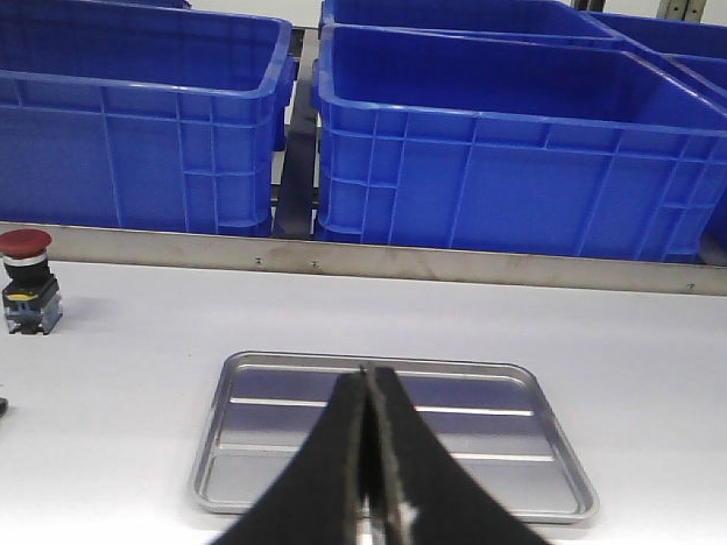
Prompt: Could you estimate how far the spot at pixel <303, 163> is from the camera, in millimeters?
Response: I'd say 744 mm.

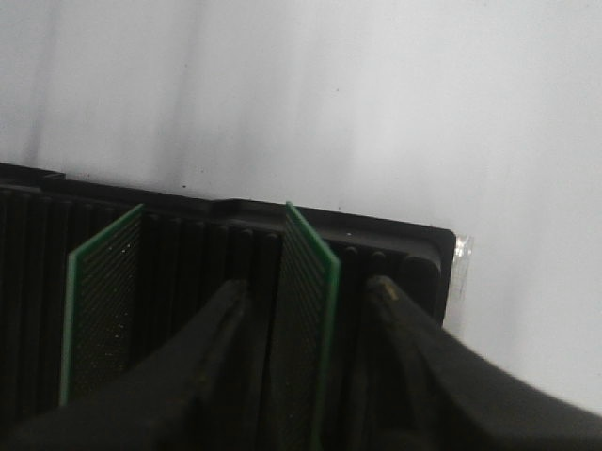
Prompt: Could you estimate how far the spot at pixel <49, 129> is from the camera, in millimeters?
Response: I'd say 225 mm.

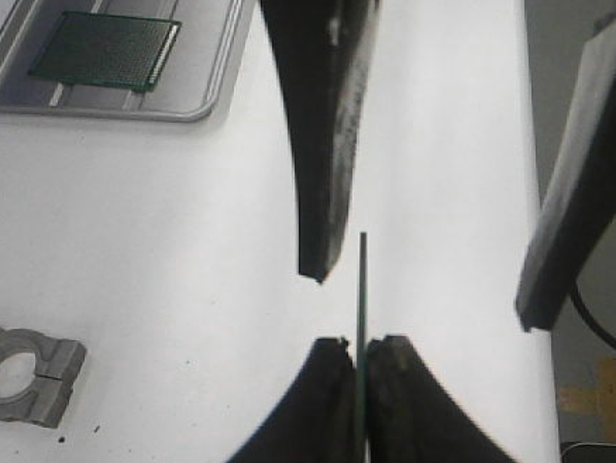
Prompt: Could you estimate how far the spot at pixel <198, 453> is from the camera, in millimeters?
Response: I'd say 304 mm.

